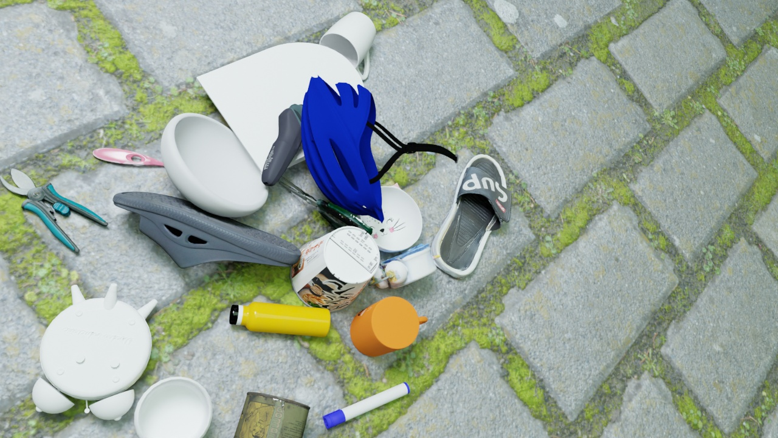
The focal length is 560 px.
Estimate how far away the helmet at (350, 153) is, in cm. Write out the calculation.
Opposite edges: (311, 79), (456, 160)
Real span parallel to the image plane ≈ 25.5 cm
Span in the image = √((456 - 311)² + (160 - 79)²) = 166 px
Depth = focal length · real span / span in the image = 560 · 25.5 / 166 = 86.0 cm
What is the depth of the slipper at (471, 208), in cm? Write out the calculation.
Opposite edges: (498, 163), (451, 276)
Real span parallel to the image plane ≈ 22.5 cm
Span in the image = √((498 - 451)² + (276 - 163)²) = 122 px
Depth = focal length · real span / span in the image = 560 · 22.5 / 122 = 103.3 cm
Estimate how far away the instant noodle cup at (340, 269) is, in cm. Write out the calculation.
Opposite edges: (292, 266), (379, 266)
Real span parallel to the image plane ≈ 13.3 cm
Span in the image = 379 - 292 = 87 px
Depth = focal length · real span / span in the image = 560 · 13.3 / 87 = 85.6 cm
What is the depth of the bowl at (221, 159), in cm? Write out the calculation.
Opposite edges: (174, 117), (244, 216)
Real span parallel to the image plane ≈ 18.1 cm
Span in the image = √((244 - 174)² + (216 - 117)²) = 121 px
Depth = focal length · real span / span in the image = 560 · 18.1 / 121 = 83.8 cm
